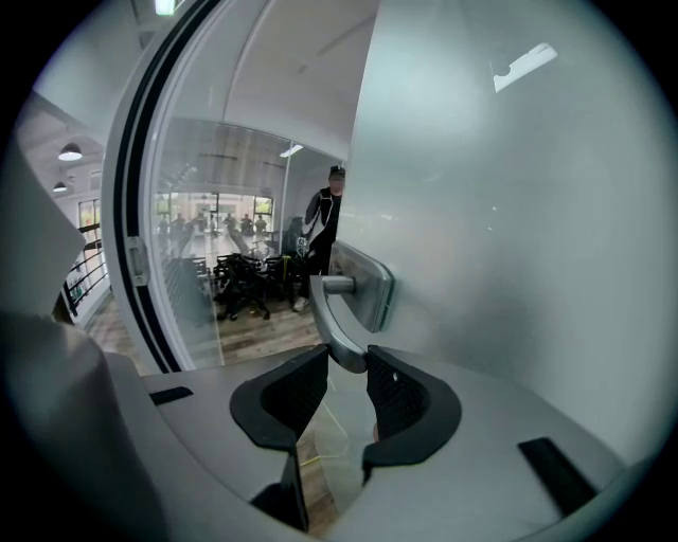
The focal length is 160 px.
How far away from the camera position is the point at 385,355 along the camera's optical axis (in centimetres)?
8.8

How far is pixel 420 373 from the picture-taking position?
66mm

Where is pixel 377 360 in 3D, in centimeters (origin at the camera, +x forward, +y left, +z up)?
(8.6, -2.0, -5.5)

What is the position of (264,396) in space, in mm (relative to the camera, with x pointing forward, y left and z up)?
(53, 34, -55)

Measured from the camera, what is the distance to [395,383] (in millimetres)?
72

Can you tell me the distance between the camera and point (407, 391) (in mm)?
64

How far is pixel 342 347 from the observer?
0.324 ft

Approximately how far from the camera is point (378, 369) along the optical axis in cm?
8.5

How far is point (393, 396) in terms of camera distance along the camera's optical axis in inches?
2.82

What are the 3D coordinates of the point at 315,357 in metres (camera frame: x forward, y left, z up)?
(0.089, 0.018, -0.054)

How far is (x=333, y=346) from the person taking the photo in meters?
0.101

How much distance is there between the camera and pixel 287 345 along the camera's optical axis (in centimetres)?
145.3
